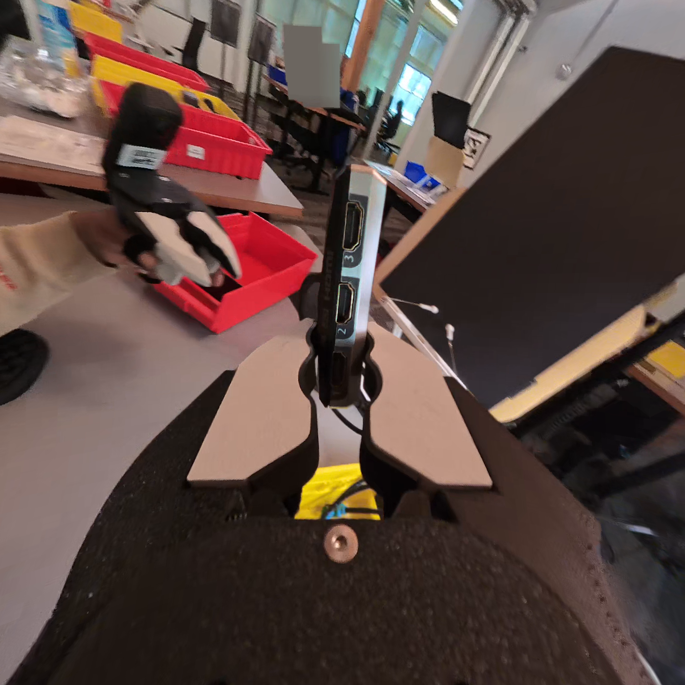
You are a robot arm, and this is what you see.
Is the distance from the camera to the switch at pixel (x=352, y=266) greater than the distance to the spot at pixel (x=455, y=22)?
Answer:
no
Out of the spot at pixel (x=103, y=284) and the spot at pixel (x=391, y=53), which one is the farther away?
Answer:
the spot at pixel (x=391, y=53)
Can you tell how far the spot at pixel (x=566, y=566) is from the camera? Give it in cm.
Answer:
5.1 cm
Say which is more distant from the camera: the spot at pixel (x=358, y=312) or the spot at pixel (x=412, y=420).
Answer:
the spot at pixel (x=358, y=312)
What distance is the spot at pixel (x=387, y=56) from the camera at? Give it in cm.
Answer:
492.2 cm
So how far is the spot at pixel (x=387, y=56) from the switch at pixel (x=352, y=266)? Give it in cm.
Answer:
689.9 cm
